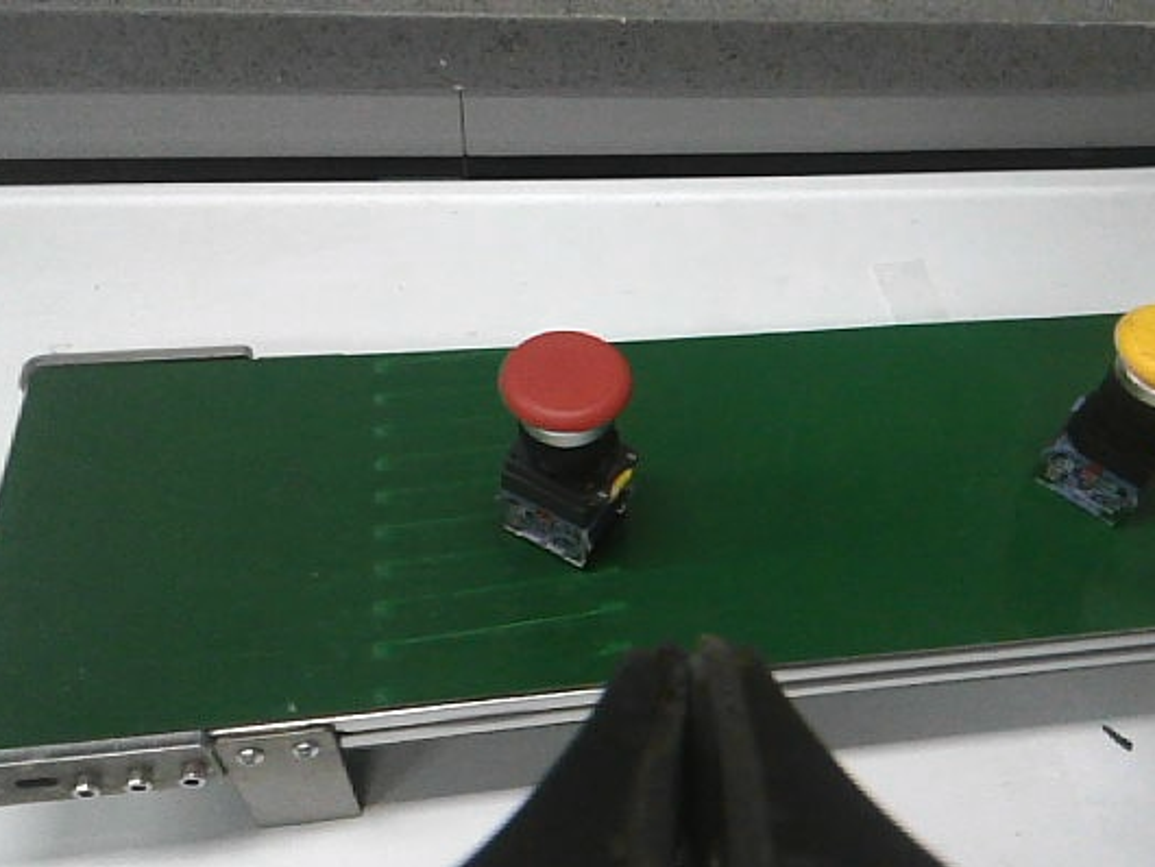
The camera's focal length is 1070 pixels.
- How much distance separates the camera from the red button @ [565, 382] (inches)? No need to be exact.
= 13
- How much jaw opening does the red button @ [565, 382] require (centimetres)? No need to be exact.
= 4
